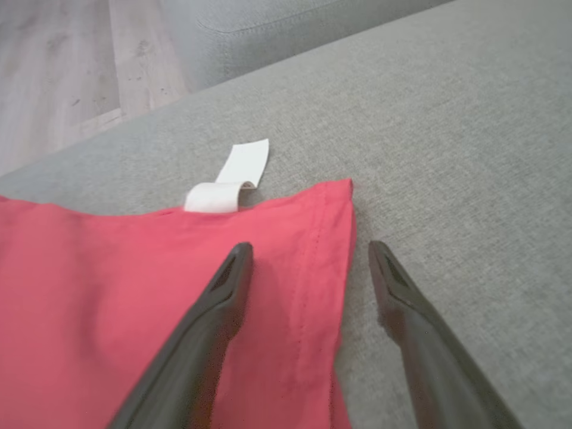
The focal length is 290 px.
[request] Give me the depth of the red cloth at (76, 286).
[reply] about 4.3 inches
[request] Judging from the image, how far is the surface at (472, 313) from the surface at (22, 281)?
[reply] about 6.7 inches
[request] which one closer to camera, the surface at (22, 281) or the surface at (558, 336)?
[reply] the surface at (558, 336)
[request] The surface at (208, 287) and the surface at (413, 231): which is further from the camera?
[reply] the surface at (413, 231)
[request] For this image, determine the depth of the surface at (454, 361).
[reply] about 2.2 inches
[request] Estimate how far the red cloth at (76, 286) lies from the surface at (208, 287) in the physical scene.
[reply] about 2.4 inches
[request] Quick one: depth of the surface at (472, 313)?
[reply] about 3.9 inches
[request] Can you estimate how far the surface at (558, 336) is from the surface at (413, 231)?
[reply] about 2.4 inches
